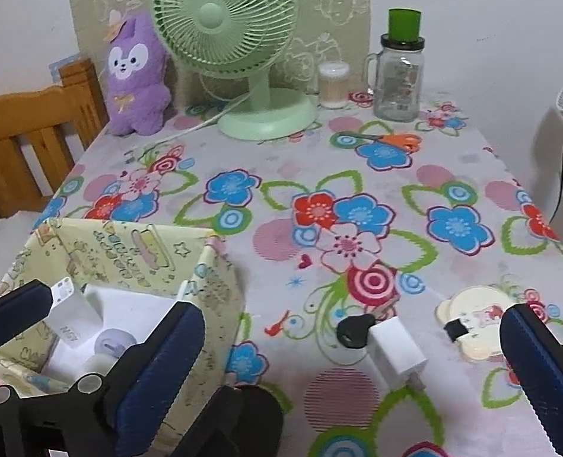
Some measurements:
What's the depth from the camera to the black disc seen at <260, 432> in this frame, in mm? 235mm
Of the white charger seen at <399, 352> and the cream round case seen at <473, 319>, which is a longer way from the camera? the cream round case
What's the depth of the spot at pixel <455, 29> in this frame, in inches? 23in
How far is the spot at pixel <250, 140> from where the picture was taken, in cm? 57cm
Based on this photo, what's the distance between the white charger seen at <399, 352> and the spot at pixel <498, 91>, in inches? 27in
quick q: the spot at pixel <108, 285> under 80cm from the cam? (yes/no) yes
